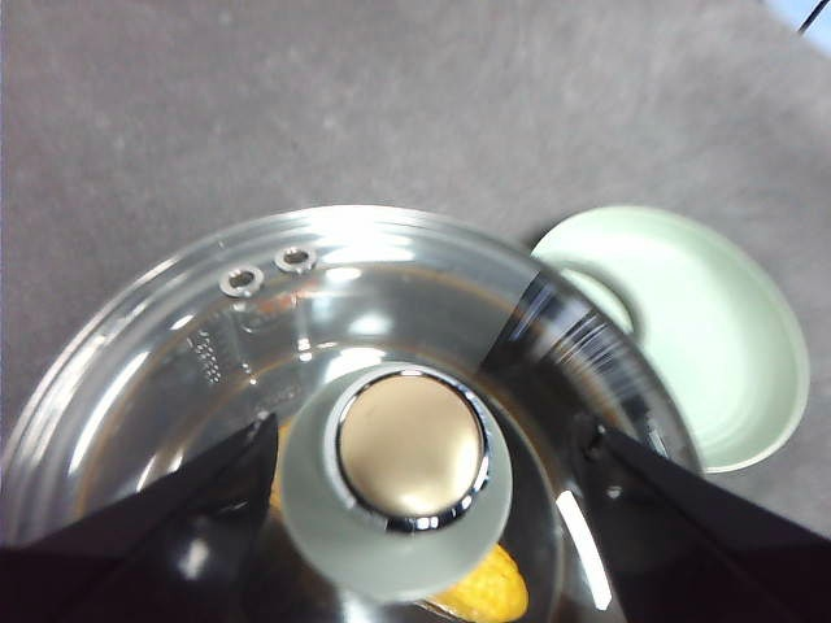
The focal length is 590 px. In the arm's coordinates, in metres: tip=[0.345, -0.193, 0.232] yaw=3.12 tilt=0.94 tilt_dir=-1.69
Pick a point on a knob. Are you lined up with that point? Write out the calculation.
Knob: pixel (409, 449)
Where the gripper would land if lowered straight down: (412, 468)
Offset right in the picture ≈ 0.000 m
Offset up in the picture ≈ 0.005 m
Picture right, in the arm's axes = (cos(yaw), sin(yaw)) = (cos(3.12), sin(3.12)) = (-1.000, 0.022)
Picture up, in the arm's axes = (-sin(yaw), cos(yaw)) = (-0.022, -1.000)
Move = offset right × picture right + offset up × picture up = 0.000 × (-1.000, 0.022) + 0.005 × (-0.022, -1.000) = (0.000, -0.005) m
Goal = tip + move = (0.345, -0.193) + (0.000, -0.005) = (0.345, -0.198) m
Distance to move = √(0.000² + (-0.005)²) = 0.005 m
Lined up (within 0.02 m)? 0.005 < 0.02, so yes
